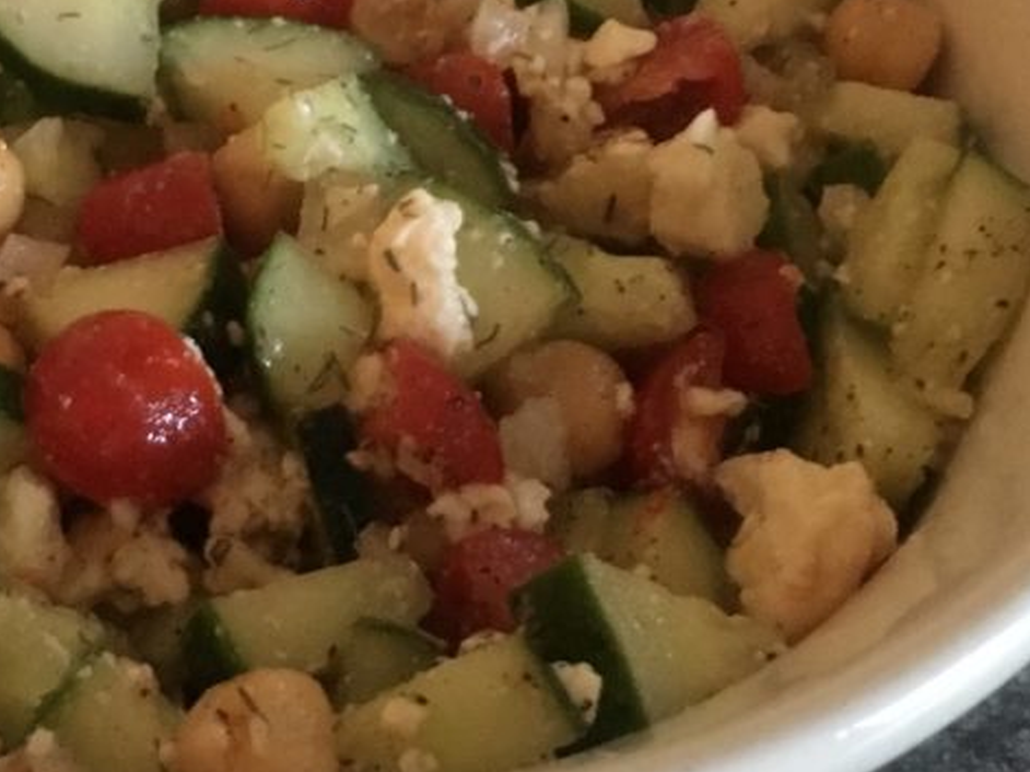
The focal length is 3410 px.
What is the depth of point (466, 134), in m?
0.303
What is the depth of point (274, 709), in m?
0.255
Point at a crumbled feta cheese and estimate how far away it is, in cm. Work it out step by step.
Pixel: (801, 534)
Edge pixels: (790, 451), (812, 628)
Apparent size = sqrt((812 - 790)^2 + (628 - 451)^2) = 178 px
Actual size ≈ 1.4 cm
Distance = focal length * actual size / apparent size = 3410 * 1.4 / 178 = 26.8 cm
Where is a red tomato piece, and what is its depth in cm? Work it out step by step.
Pixel: (127, 412)
Edge pixels: (40, 353), (217, 475)
Apparent size = sqrt((217 - 40)^2 + (475 - 353)^2) = 215 px
Actual size ≈ 1.7 cm
Distance = focal length * actual size / apparent size = 3410 * 1.7 / 215 = 27.0 cm
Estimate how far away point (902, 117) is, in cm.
30.4
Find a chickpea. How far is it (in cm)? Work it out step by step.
Pixel: (259, 742)
Edge pixels: (173, 764), (333, 727)
Apparent size = sqrt((333 - 173)^2 + (764 - 727)^2) = 164 px
Actual size ≈ 1.2 cm
Distance = focal length * actual size / apparent size = 3410 * 1.2 / 164 = 25.0 cm
